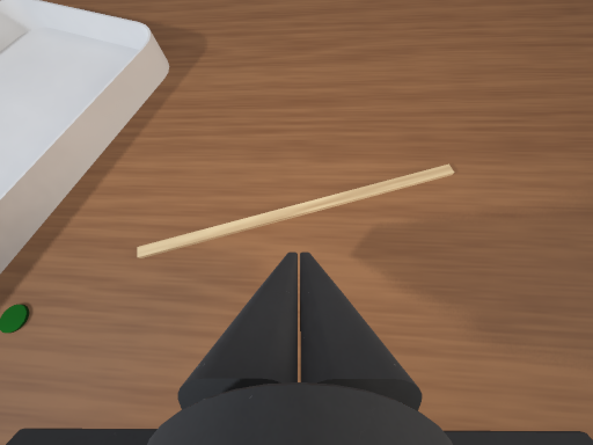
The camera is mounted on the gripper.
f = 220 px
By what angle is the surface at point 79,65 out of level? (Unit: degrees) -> about 0 degrees
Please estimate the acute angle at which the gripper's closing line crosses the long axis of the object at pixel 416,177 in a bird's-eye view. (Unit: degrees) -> about 15 degrees
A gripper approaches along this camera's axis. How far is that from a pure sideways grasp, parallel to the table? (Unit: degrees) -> about 69 degrees
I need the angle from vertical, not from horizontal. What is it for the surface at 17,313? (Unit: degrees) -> about 90 degrees
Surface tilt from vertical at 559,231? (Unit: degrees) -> about 90 degrees
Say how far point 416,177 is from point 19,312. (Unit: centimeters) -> about 29.8 centimeters
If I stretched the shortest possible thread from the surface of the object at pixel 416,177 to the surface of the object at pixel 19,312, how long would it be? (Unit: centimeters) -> about 7.9 centimeters
